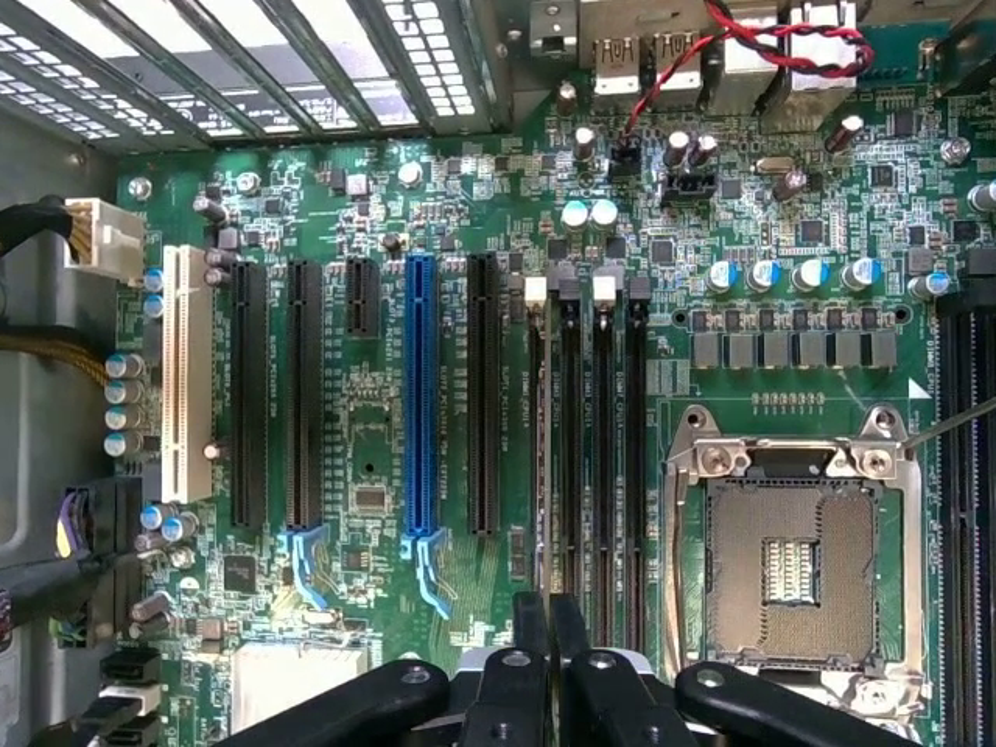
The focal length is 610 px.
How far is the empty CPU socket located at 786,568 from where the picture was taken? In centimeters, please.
19.0

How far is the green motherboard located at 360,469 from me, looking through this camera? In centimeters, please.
21.0

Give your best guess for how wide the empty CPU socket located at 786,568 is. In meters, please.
0.048

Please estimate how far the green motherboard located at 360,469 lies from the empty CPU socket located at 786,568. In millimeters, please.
141

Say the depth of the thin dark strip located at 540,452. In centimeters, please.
19.7

